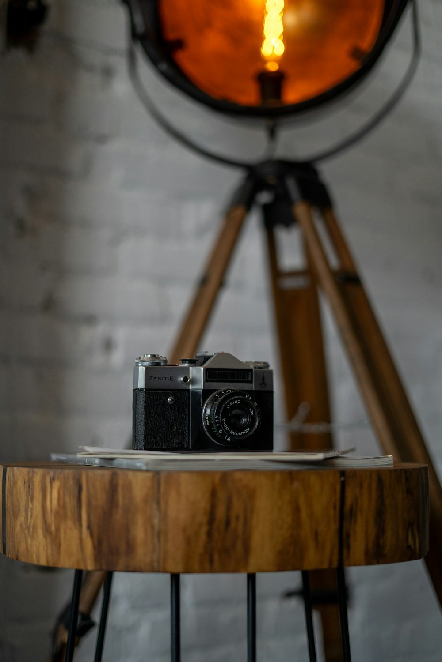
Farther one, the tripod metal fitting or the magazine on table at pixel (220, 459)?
The tripod metal fitting.
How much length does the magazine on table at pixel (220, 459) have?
0.35 meters.
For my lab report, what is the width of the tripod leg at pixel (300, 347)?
0.07 meters.
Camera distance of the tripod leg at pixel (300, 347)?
1.64 meters.
